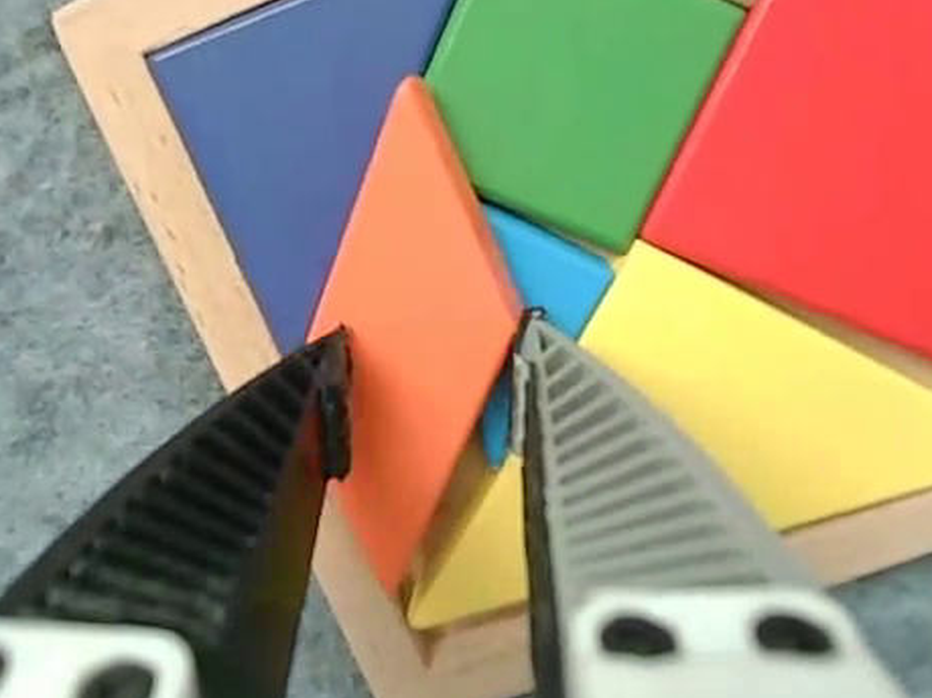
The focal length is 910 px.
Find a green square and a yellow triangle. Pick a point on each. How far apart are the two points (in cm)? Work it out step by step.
Green square: pixel (579, 55), depth ~ 11.6 cm
Yellow triangle: pixel (819, 431), depth ~ 12.7 cm
Difference across the image ~ 6.1 cm
Depth difference = 12.7 - 11.6 = 1.1 cm
Total distance = sqrt(difference across the image**2 + depth difference**2) = sqrt(6.1**2 + 1.1**2) = 6.2 cm
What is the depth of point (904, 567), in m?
0.142
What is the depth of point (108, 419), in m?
0.138
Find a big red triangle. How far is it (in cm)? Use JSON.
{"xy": [841, 183], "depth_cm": 11.9}
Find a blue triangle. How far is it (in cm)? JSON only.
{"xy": [277, 96], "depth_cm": 11.9}
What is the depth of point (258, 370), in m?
0.129
